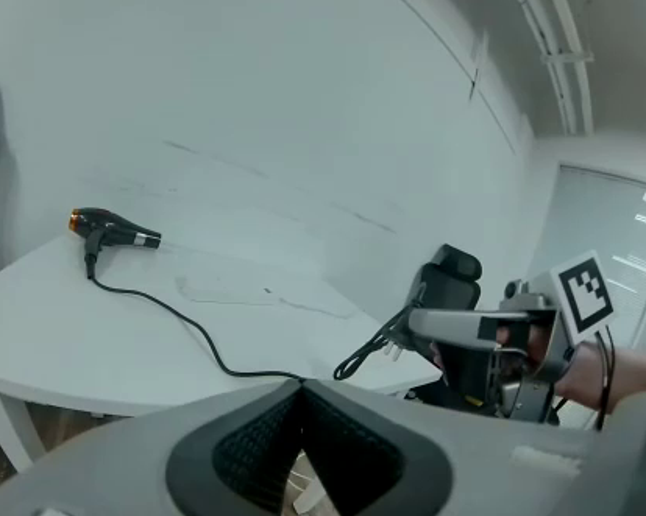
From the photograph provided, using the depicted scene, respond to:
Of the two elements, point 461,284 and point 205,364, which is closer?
point 205,364

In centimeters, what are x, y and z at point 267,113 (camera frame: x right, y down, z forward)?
(-17.7, -48.2, 69.9)

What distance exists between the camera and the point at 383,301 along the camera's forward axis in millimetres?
1268

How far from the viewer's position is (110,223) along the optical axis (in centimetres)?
44.8

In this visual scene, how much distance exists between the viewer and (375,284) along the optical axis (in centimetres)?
119.5

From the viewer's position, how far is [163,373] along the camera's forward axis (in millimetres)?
231

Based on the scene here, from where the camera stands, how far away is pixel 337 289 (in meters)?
1.070

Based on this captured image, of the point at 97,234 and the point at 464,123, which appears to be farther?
the point at 464,123

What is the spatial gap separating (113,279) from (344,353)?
1.580ft

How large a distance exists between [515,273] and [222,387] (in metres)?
2.929

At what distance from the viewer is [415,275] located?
4.443 feet

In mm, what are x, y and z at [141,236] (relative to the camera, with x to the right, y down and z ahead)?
(-473, -61, 517)

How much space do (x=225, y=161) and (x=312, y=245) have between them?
449mm

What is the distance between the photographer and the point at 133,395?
0.183 meters

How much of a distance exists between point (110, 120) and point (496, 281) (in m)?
3.049

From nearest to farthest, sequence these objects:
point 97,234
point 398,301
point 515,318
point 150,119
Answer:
point 515,318 → point 97,234 → point 150,119 → point 398,301

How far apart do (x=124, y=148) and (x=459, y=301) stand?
180.3 cm

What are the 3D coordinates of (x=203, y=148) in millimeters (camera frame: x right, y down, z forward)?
(-361, -339, 636)

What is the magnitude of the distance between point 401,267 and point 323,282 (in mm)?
540

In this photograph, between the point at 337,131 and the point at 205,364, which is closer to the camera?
the point at 205,364

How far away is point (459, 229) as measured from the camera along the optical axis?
1.483 meters

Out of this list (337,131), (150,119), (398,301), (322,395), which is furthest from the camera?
(398,301)

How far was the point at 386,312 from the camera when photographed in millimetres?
1313
